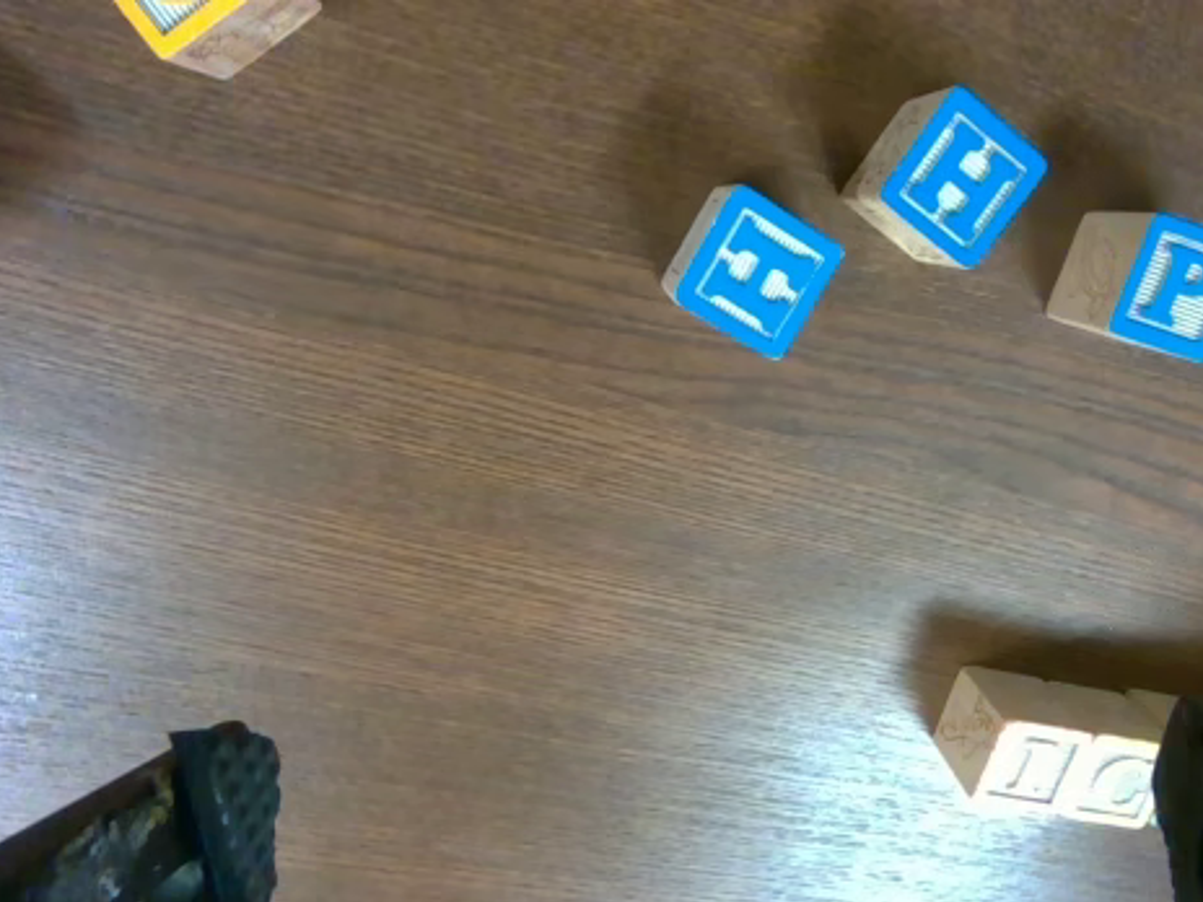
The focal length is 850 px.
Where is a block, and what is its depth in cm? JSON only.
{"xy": [945, 180], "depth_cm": 19.2}
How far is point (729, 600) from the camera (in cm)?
25.2
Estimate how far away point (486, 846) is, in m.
0.27
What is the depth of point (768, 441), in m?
0.24
